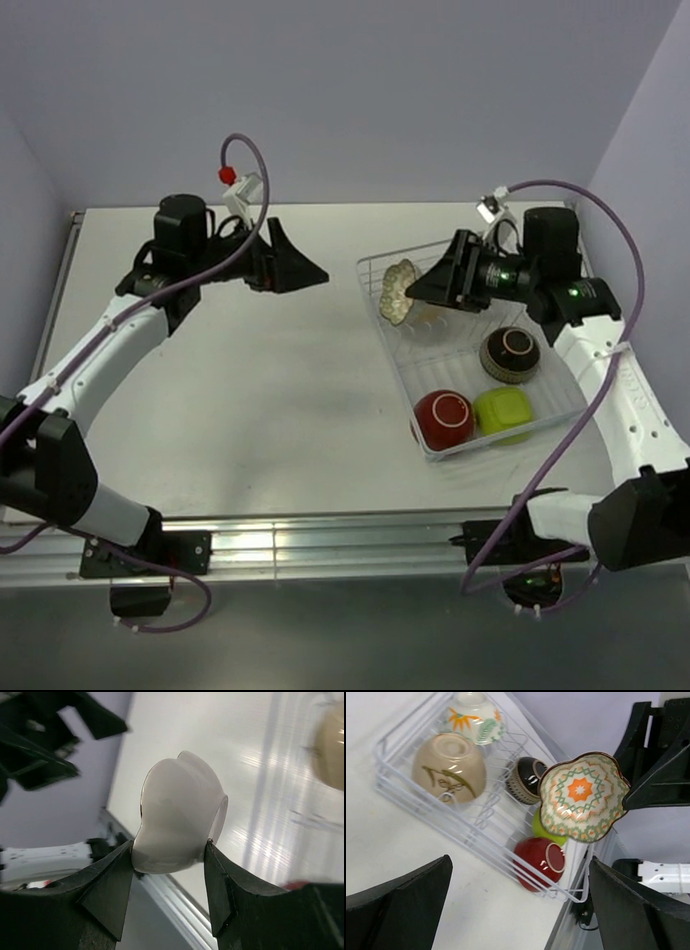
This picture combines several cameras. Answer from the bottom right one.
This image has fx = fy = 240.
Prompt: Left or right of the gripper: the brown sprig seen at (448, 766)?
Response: Left.

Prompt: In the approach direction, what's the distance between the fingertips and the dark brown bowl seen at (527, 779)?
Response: 12.9 in.

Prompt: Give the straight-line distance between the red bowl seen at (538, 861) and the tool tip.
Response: 11.7 in.

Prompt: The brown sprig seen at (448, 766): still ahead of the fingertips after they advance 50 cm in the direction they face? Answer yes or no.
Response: No.

